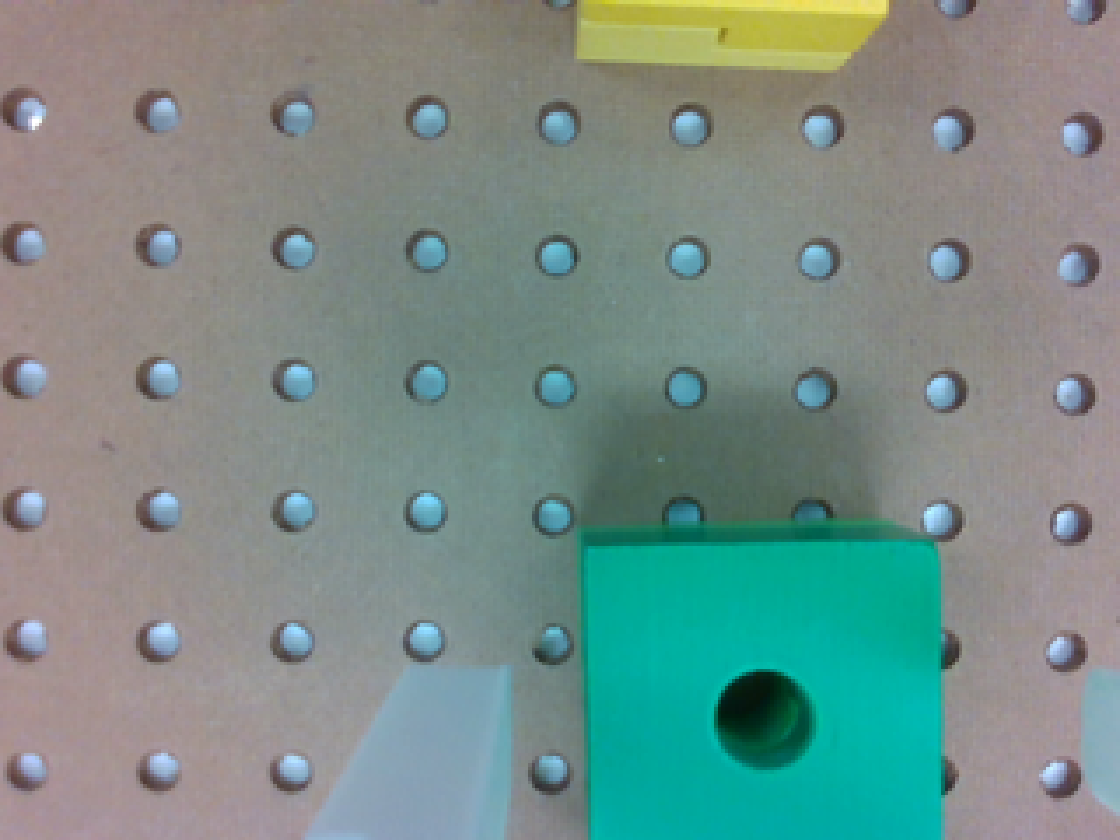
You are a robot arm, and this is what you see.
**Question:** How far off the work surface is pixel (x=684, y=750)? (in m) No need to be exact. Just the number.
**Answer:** 0.03

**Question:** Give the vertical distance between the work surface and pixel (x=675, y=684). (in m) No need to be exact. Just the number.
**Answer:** 0.03

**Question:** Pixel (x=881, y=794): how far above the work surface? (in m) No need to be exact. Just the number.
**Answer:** 0.03

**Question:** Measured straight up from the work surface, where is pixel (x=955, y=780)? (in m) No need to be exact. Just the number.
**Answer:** 0.00

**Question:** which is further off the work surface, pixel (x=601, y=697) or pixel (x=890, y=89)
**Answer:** pixel (x=601, y=697)

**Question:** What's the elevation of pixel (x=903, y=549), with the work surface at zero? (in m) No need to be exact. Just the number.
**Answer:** 0.03

